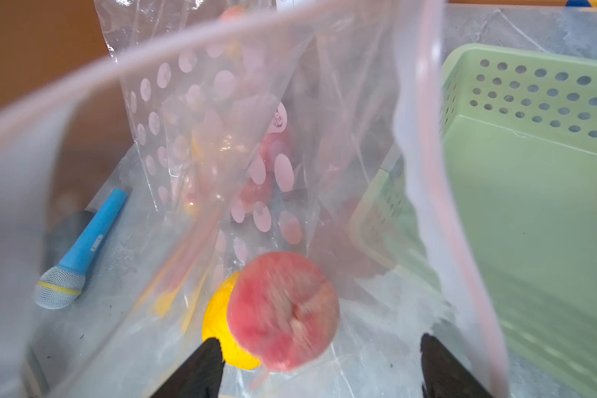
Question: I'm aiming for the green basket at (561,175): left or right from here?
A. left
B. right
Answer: B.

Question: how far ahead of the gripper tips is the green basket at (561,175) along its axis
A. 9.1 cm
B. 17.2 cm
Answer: B.

